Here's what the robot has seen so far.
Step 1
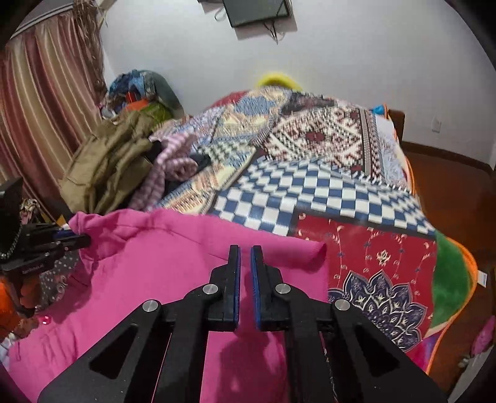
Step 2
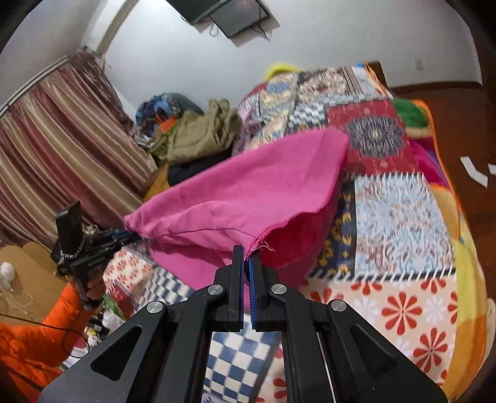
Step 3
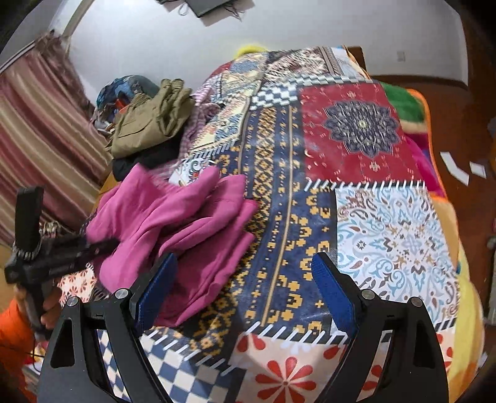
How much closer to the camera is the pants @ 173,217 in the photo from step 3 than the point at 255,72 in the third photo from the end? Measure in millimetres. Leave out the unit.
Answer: 963
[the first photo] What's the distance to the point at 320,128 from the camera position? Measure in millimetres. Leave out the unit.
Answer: 314
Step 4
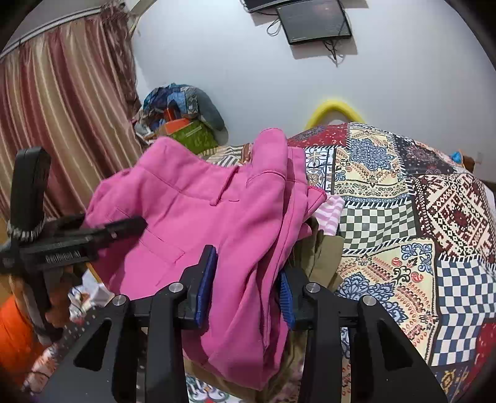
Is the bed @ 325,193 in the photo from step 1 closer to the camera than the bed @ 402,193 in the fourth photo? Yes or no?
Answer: Yes
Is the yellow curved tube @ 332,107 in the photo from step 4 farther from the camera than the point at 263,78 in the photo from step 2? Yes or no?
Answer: No
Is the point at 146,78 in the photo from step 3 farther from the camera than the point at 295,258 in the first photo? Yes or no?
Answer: Yes
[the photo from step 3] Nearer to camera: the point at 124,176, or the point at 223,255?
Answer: point at 223,255
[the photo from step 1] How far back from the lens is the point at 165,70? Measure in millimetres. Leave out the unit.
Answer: 1273
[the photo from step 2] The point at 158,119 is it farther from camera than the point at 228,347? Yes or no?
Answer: Yes
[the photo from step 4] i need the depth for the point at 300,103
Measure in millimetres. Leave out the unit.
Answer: 1137
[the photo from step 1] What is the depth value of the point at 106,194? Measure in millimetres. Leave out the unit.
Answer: 222
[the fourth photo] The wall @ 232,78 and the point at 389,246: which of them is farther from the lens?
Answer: wall @ 232,78
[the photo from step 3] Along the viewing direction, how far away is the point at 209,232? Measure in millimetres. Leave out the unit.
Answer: 164
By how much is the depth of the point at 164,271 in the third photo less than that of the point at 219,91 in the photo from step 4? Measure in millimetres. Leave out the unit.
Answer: 1240
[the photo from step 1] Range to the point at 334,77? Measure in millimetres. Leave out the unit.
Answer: 935
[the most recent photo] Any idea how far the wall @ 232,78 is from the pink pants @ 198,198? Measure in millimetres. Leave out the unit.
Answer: 1396
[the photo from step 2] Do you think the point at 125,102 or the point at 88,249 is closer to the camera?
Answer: point at 88,249
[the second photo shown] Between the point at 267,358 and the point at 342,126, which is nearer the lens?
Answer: point at 267,358
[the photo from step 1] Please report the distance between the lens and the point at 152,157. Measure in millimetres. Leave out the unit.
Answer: 299
